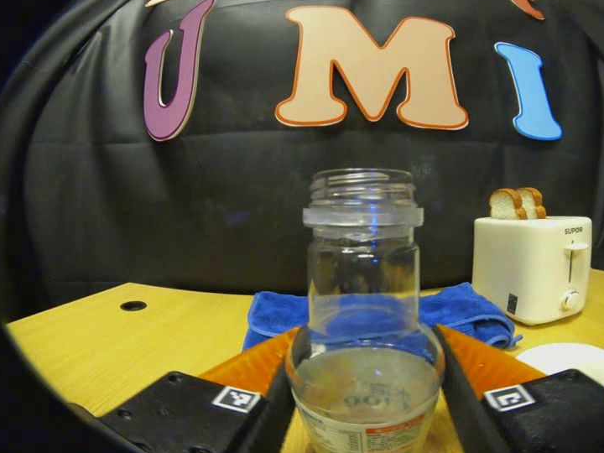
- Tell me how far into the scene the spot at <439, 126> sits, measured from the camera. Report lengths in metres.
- 0.38 metres
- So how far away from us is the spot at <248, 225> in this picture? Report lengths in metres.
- 0.48 metres
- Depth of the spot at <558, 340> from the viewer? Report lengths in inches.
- 7 inches
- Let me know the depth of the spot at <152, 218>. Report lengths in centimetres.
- 50 centimetres
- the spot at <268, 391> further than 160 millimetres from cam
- nope
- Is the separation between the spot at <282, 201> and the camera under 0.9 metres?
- yep
